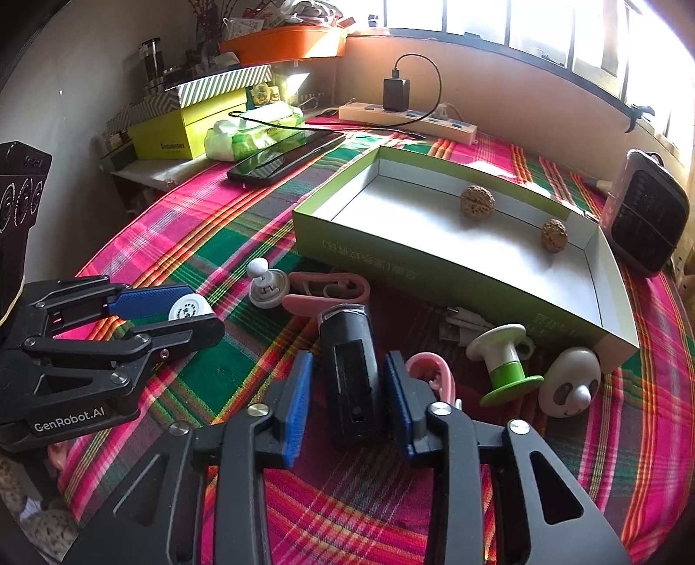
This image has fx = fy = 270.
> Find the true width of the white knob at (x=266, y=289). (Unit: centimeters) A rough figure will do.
Around 2 centimeters
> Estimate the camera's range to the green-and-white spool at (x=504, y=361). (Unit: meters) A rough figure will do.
Around 0.11 meters
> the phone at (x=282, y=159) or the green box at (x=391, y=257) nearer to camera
The green box
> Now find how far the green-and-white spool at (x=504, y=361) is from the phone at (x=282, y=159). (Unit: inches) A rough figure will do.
Around 12 inches
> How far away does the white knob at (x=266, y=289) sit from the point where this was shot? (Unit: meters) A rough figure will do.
Around 0.15 meters
